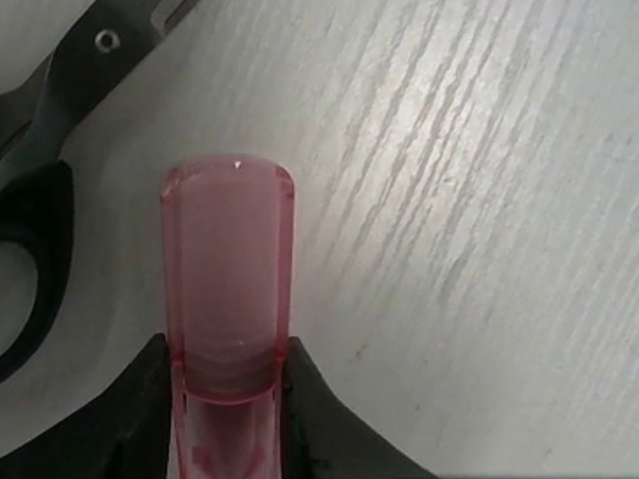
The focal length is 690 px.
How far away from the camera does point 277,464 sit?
0.511 feet

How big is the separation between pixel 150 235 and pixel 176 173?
0.050 ft

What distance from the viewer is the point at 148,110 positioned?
0.459 feet

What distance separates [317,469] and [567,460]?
10.3 centimetres

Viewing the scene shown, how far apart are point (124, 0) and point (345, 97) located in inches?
1.88

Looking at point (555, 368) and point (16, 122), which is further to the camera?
point (555, 368)

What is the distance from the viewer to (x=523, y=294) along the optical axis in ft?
0.51

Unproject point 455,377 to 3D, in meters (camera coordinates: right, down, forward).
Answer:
(0.030, 0.031, 0.156)

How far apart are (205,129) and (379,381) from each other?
67 millimetres

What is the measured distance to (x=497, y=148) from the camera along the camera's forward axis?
14.8 cm

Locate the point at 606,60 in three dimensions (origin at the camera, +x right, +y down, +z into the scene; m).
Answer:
(0.058, -0.036, 0.147)

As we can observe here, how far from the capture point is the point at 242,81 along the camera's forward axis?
141 mm

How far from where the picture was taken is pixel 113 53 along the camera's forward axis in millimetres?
135

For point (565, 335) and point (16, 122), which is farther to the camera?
point (565, 335)

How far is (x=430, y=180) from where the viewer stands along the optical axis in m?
0.15

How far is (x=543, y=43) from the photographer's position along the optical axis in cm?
14.5

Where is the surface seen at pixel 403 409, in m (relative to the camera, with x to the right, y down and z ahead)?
(0.019, 0.039, 0.156)

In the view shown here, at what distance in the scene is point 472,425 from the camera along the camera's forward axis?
159mm

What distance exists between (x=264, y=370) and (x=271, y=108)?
5.4cm
